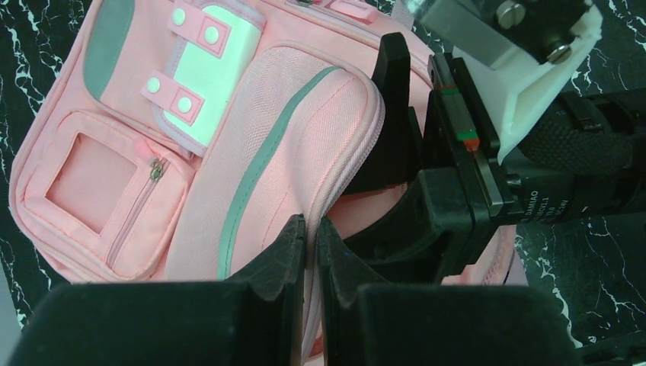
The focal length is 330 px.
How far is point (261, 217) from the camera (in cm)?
16.9
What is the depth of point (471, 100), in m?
0.12
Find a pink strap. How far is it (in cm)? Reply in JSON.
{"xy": [176, 99], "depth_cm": 26.8}
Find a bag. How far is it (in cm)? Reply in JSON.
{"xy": [205, 130], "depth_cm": 26.6}
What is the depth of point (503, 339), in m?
0.03
